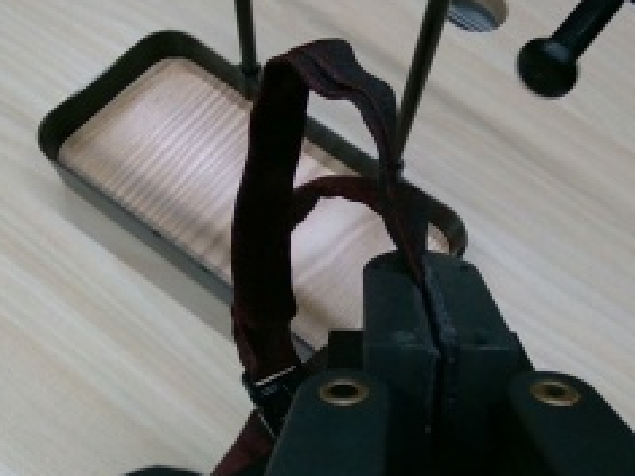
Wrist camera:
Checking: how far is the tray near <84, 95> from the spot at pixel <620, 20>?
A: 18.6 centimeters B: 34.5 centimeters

B: 34.5 centimeters

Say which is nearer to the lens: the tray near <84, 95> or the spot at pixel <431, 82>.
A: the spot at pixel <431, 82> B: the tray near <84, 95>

B: the tray near <84, 95>

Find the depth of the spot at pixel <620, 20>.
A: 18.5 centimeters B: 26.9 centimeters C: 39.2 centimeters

C: 39.2 centimeters

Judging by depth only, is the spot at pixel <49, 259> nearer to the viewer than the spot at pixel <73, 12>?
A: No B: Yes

B: Yes

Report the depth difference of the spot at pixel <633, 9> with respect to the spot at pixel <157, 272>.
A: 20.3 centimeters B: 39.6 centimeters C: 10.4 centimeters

C: 10.4 centimeters

